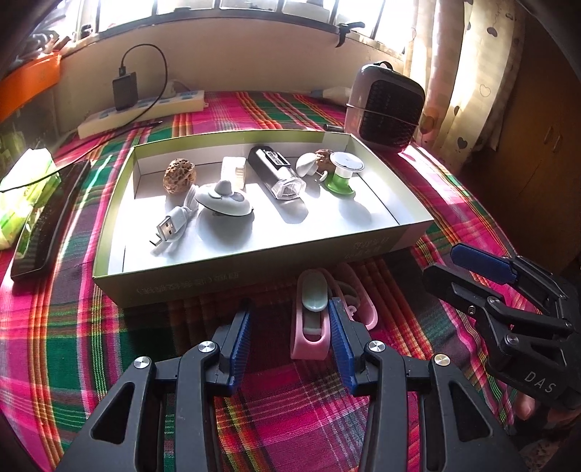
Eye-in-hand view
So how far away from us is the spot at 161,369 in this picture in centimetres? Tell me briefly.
Somewhere near 6.6 centimetres.
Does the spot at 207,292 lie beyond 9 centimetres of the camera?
Yes
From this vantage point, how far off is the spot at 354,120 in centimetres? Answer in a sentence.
I'd say 27.2 centimetres.
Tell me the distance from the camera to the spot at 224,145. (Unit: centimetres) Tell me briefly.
19.9 centimetres.
